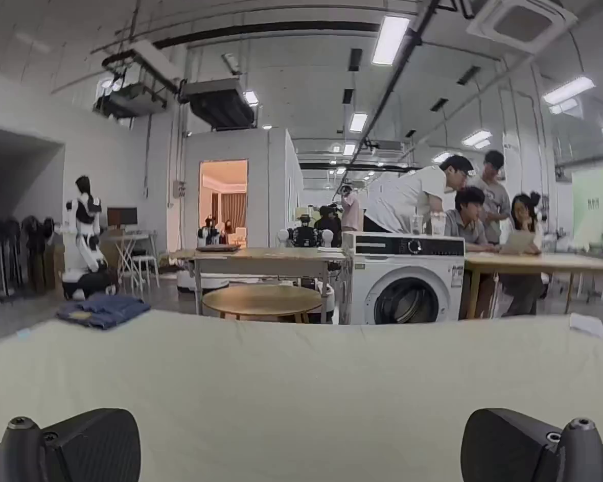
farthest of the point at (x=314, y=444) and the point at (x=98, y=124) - the point at (x=98, y=124)
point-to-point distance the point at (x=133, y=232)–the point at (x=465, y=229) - 211 inches
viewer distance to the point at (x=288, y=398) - 18 inches
